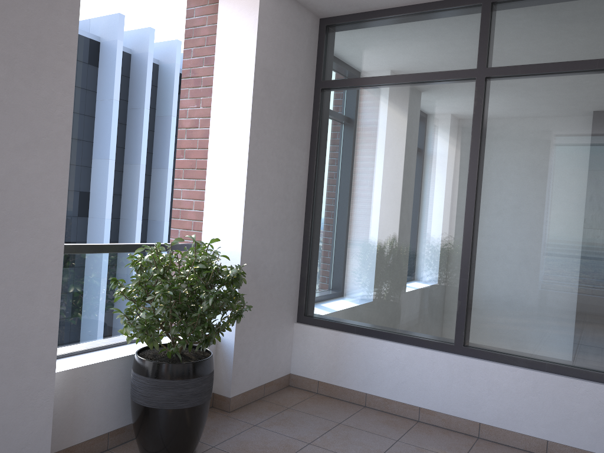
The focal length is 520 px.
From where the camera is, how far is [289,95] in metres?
3.82

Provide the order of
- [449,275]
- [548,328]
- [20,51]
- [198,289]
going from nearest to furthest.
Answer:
1. [20,51]
2. [198,289]
3. [548,328]
4. [449,275]

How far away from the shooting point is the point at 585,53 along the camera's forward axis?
125 inches

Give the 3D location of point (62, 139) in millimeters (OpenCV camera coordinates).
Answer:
(-1056, -383, 2303)

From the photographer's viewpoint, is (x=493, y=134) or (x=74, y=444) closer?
(x=74, y=444)

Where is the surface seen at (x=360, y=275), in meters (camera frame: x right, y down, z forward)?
(0.44, 0.37, 3.90)

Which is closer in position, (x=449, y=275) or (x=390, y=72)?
(x=449, y=275)

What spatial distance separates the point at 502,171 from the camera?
340cm

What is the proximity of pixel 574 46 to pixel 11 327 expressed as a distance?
341 centimetres

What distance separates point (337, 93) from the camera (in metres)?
4.03

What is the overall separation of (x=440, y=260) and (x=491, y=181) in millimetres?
622

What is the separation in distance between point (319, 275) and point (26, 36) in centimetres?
259

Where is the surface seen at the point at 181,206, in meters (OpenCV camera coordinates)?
(-0.87, -0.15, 3.75)

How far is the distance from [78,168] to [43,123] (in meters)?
62.4

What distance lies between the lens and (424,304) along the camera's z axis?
3.65 m

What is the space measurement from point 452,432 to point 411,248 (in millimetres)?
1248

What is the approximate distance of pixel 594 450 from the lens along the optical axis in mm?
3046

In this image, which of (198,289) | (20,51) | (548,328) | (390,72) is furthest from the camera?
(390,72)

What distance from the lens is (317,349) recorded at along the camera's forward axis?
401cm

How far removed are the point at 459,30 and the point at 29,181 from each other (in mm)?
2849

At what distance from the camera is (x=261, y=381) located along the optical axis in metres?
3.78

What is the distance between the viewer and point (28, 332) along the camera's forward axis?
7.33 ft

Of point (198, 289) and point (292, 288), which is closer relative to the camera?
point (198, 289)
